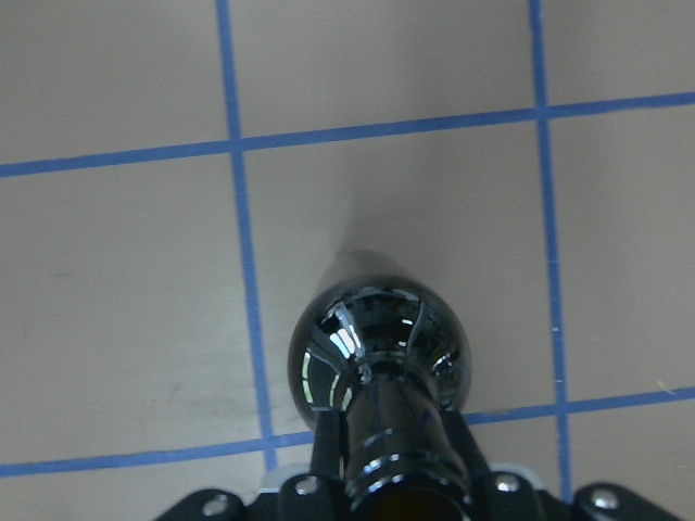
**Question:** Of the point at 4,280 and the point at 527,488, which lies nearer to the camera?
**Answer:** point at 527,488

**Question:** how far away is the point at 138,185 from the camera in this shot
(Unit: inches)
**Answer:** 15.5

**Question:** What's the camera's distance to the point at 491,497? (Unit: inches)
**Answer:** 4.3

**Question:** Find the distance between the point at 656,268 and the camera. (Unit: inches)
**Answer:** 16.3

**Question:** the depth at the point at 419,98? (Unit: inches)
**Answer:** 15.6

**Question:** Can you tell how far the point at 112,85 is from the camera? (Unit: inches)
**Answer:** 15.3

**Question:** Can you estimate how far the point at 419,98 is from the point at 112,85? (Unit: inches)
**Answer:** 9.4

